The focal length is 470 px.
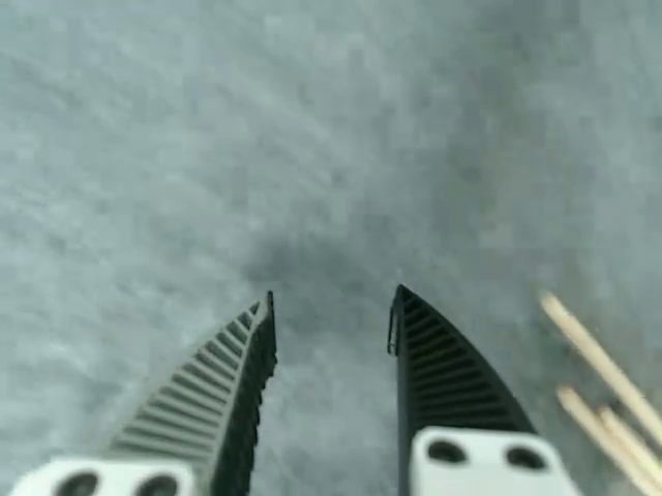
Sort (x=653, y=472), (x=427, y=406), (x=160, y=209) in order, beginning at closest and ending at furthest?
(x=427, y=406)
(x=160, y=209)
(x=653, y=472)

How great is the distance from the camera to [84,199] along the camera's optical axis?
0.396ft

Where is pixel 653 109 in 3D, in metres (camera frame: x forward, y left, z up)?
(0.135, -0.093, 0.041)

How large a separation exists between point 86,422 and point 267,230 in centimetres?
7.5

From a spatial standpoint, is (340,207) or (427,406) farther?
(340,207)

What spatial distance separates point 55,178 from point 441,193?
0.102 metres

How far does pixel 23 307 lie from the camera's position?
12.4 centimetres

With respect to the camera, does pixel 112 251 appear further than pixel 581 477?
No

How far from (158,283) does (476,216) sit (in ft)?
0.297

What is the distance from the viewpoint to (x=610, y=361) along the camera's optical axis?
14.2 centimetres

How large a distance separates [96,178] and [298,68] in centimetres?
5.9

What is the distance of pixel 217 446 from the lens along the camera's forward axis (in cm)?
8.0

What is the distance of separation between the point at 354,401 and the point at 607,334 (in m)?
0.082

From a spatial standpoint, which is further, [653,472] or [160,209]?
[653,472]

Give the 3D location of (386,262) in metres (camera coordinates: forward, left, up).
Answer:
(0.133, -0.016, -0.004)

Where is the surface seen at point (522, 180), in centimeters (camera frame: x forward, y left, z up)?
(13.4, -5.5, 2.0)

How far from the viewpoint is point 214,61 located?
0.118m

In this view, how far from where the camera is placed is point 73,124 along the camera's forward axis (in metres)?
0.117

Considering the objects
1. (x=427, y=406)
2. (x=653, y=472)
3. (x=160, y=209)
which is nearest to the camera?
(x=427, y=406)

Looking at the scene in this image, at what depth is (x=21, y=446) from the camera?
0.436 ft

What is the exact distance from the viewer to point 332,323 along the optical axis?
0.135 m

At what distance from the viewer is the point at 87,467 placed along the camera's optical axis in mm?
71

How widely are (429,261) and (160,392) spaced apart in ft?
0.261
